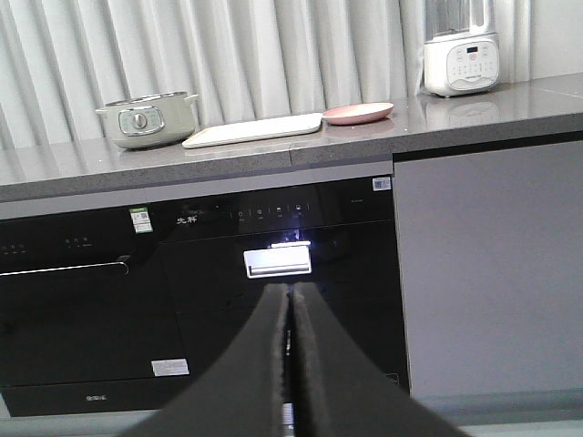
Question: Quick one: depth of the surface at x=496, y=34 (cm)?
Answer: 132 centimeters

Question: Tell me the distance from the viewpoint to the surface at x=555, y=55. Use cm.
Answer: 148 centimeters

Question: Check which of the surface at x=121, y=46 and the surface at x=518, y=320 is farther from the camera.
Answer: The surface at x=121, y=46

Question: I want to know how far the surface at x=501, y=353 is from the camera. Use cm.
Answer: 116 centimeters

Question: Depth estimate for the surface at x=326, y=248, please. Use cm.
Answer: 110 centimeters

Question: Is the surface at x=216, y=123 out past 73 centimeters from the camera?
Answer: Yes

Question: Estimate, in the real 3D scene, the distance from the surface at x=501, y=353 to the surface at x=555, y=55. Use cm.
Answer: 98 centimeters

